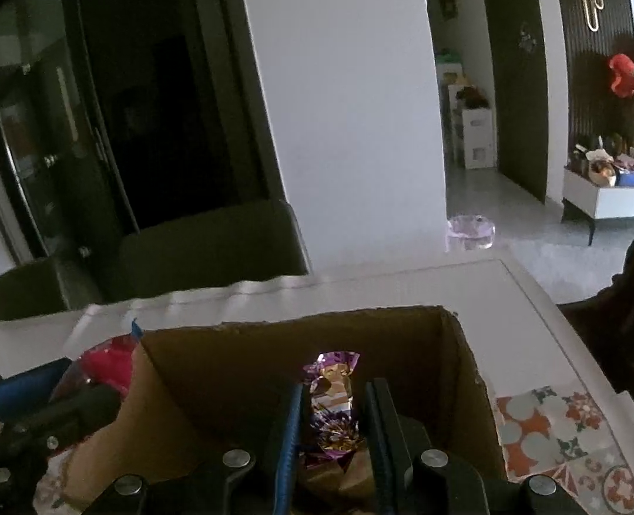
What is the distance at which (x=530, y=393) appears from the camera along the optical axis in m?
0.301

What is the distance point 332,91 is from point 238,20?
421 mm

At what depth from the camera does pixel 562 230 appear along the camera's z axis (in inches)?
77.90

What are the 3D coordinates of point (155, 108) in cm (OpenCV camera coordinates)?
(-68.3, -64.2, 133.6)

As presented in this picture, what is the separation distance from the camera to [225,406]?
0.920 ft

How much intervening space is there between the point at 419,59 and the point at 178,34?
0.945 metres

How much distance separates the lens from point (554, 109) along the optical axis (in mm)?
1921

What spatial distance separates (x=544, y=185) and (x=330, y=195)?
1954 mm

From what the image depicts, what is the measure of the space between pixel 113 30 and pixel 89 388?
1.644 m

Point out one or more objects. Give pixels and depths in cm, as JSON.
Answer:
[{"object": "patterned tile cloth", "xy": [564, 440], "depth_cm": 24.3}]

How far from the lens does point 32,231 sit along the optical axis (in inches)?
59.50

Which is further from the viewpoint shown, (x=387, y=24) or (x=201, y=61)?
(x=201, y=61)

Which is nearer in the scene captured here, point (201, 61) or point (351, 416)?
point (351, 416)

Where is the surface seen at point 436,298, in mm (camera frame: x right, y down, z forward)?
(162, 54, 472)

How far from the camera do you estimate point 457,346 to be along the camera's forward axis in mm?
198

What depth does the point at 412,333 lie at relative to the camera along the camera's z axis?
0.228 m

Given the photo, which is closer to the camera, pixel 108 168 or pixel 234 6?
pixel 234 6

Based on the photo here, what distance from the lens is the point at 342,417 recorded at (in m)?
0.102
